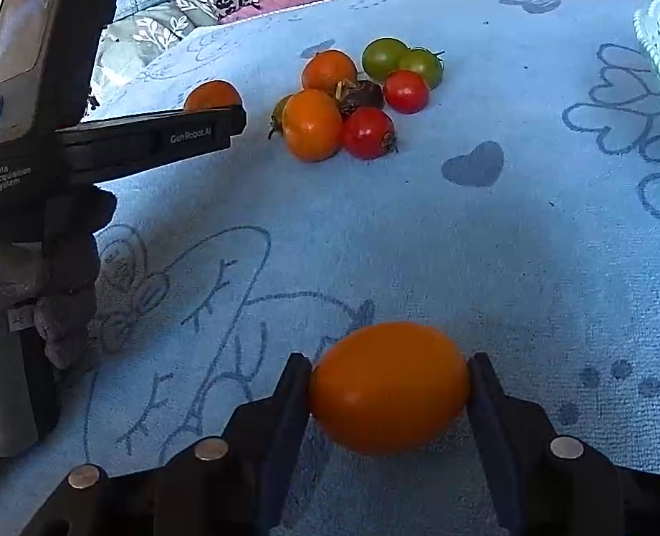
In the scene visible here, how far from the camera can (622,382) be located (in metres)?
0.114

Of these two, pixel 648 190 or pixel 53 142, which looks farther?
pixel 648 190

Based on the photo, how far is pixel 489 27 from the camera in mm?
318

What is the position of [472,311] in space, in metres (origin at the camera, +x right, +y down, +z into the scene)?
(0.052, 0.016, 0.155)

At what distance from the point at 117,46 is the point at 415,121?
3.563ft

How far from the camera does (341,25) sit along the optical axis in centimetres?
42.2

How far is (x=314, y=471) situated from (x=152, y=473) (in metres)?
0.068

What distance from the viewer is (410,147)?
0.233 m

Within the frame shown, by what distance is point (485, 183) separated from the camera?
19.6 cm

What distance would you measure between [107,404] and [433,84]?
0.866 ft

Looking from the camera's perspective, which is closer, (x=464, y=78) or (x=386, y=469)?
(x=386, y=469)

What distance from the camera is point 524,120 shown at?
0.718ft

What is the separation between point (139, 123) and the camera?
0.502 feet

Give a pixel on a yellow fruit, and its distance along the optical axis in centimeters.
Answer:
[388,388], 10.5 centimeters

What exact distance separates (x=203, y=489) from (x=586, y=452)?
0.071m

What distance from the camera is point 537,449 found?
7.4 cm

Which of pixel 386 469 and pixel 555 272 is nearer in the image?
pixel 386 469

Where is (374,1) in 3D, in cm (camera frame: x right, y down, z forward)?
(4.7, -33.1, 47.4)
